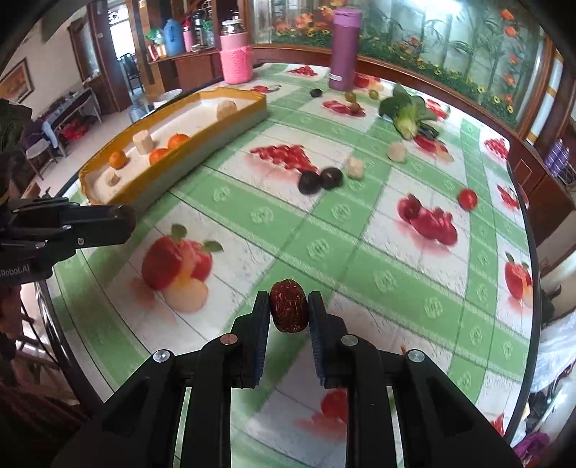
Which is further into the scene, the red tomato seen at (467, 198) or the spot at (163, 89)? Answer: spot at (163, 89)
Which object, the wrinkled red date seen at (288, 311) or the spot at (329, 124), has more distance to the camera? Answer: spot at (329, 124)
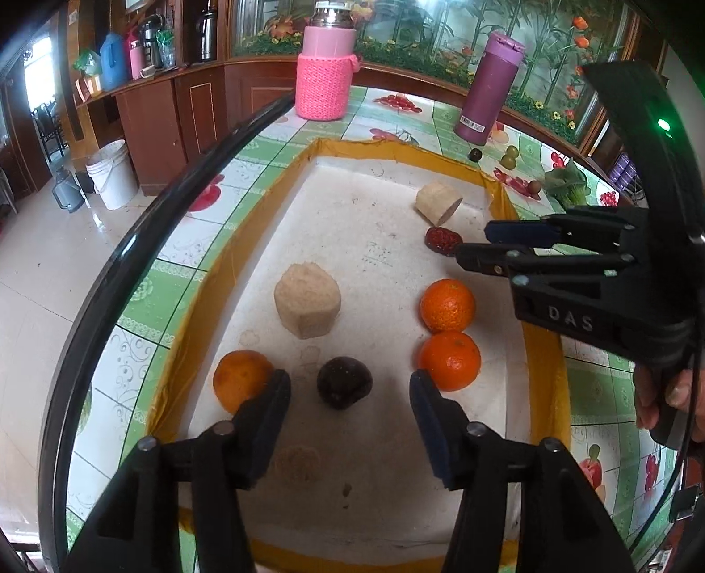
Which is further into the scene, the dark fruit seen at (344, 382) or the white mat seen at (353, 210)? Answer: white mat
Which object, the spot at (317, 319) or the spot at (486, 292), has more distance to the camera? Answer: spot at (486, 292)
